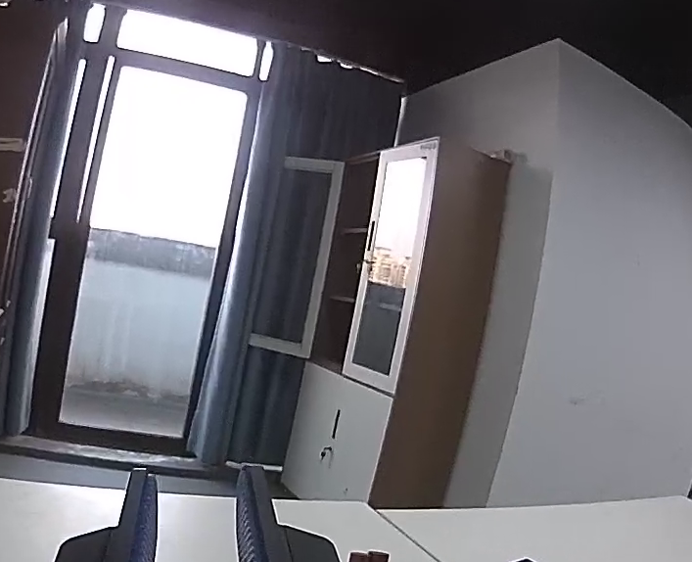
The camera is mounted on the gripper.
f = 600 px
The straight-line distance between the surface at (437, 19) and the surface at (247, 304) is 6.1 ft.
The real-world distance between the surface at (687, 384) and the surface at (211, 255) is approximately 8.8 ft.
Measured from the camera, the surface at (211, 255) is 10.7 ft away.
The distance separating the surface at (42, 389) and the surface at (342, 481) is roughly 5.5 ft.
